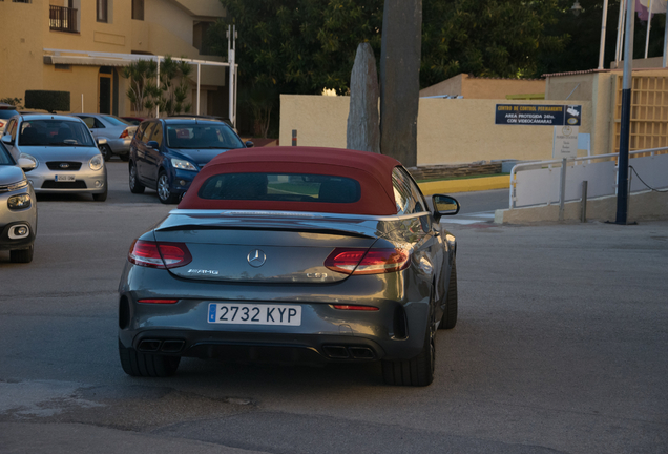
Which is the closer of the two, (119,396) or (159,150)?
(119,396)

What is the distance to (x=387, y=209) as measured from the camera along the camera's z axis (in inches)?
229

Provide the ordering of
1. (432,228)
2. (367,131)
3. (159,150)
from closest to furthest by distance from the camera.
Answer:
1. (432,228)
2. (159,150)
3. (367,131)

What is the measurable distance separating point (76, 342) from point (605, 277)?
250 inches

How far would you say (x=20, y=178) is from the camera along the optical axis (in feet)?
34.9

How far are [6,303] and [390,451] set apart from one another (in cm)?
500

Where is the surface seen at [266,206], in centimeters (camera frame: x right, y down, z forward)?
(-42, -13, 579)

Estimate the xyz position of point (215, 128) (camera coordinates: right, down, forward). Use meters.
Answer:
(-2.46, -2.05, 19.53)

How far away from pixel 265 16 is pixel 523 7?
11227 millimetres

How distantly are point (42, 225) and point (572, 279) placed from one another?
8.30 m

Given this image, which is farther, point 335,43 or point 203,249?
point 335,43

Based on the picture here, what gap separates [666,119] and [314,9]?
706 inches

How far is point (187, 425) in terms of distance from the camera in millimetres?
4992

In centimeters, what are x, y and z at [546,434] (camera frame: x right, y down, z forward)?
(112, 109, 495)

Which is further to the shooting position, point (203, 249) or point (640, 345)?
point (640, 345)

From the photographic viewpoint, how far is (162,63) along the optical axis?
39.9m

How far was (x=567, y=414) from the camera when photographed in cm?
534

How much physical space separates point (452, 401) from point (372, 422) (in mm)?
664

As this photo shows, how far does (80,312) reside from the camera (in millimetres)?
8062

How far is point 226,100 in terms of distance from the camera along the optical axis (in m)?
49.5

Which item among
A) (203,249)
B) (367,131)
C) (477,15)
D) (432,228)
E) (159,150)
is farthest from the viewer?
(477,15)

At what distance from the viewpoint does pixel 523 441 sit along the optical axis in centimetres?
482

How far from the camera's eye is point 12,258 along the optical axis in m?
10.8
